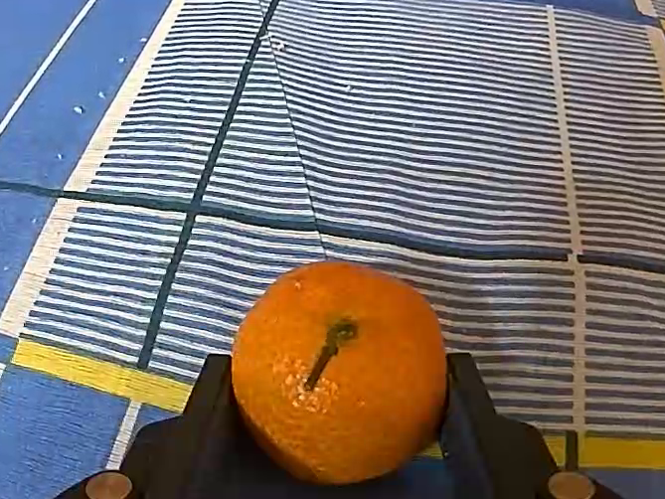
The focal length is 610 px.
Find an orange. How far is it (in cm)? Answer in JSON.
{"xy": [341, 383], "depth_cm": 9.5}
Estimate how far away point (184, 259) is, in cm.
14.2
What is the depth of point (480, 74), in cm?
17.8
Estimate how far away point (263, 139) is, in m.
0.164
